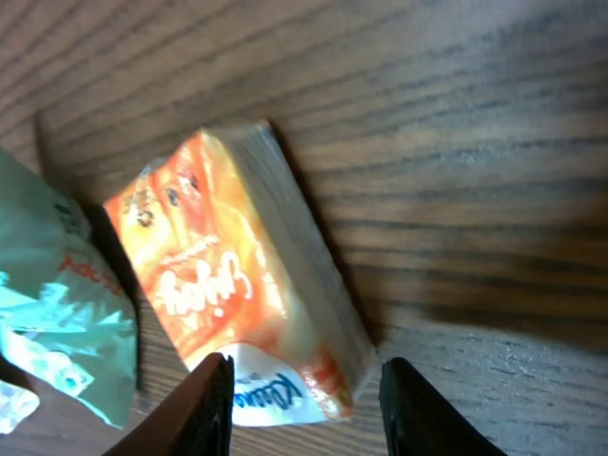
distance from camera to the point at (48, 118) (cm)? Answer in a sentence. The depth is 16.6 cm.
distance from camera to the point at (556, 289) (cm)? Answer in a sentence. The depth is 8.8 cm.
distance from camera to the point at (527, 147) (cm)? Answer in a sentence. The depth is 8.2 cm.
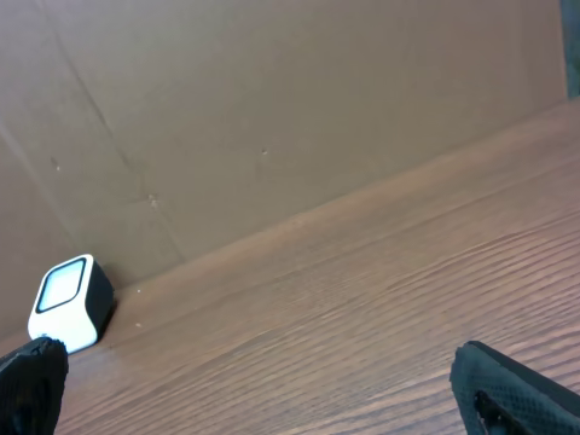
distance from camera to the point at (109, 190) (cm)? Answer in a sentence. The depth is 59.7 cm.
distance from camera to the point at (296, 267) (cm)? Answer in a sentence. The depth is 51.0 cm.
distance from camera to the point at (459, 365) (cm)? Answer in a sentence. The depth is 9.5 cm.
